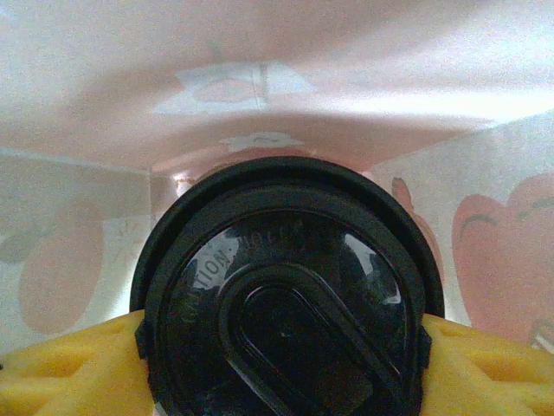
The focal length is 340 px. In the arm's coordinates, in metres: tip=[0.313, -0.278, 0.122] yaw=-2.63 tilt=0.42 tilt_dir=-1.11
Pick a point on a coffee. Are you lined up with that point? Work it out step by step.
Coffee: pixel (286, 285)
Spot straight below the gripper: (281, 331)
Error right in the image: about 0.001 m
Error up in the image: about 0.017 m
Image right, in the arm's axes = (cos(yaw), sin(yaw)) = (cos(-2.63), sin(-2.63)) = (-0.872, -0.490)
Image up, in the arm's axes = (-sin(yaw), cos(yaw)) = (0.490, -0.872)
Move = error right * image right + error up * image up = 0.001 * (-0.872, -0.490) + 0.017 * (0.490, -0.872) = (0.007, -0.015) m
New position = tip + move = (0.313, -0.278) + (0.007, -0.015) = (0.320, -0.293) m
Length of the move = sqrt(0.007^2 + (-0.015)^2) = 0.017 m
Lined up (within 0.02 m)? 0.017 < 0.02, so yes
